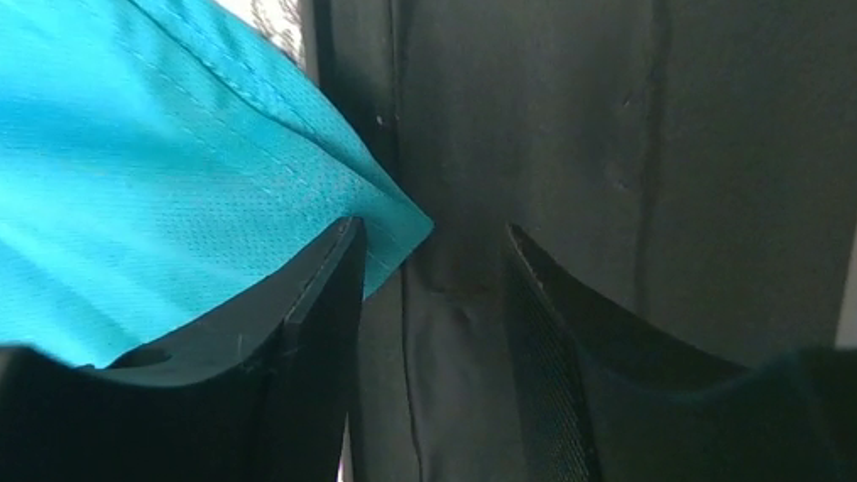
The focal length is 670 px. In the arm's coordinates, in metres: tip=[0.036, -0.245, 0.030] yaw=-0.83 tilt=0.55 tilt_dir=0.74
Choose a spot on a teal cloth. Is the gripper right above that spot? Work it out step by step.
Teal cloth: pixel (120, 158)
Where the gripper would land: (427, 197)
Offset right in the image ≈ -0.073 m
Offset up in the image ≈ 0.013 m
Image right, in the arm's axes = (cos(yaw), sin(yaw)) = (cos(-0.83), sin(-0.83)) = (0.675, -0.738)
Image up, in the arm's axes = (-sin(yaw), cos(yaw)) = (0.738, 0.675)
Move = offset right · image right + offset up · image up = -0.073 · (0.675, -0.738) + 0.013 · (0.738, 0.675) = (-0.040, 0.063) m
Target = tip + move = (0.036, -0.245) + (-0.040, 0.063) = (-0.004, -0.182) m
Length of the move = √((-0.040)² + 0.063²) = 0.075 m
Lined up (within 0.02 m)? 0.075 ≥ 0.02, so no
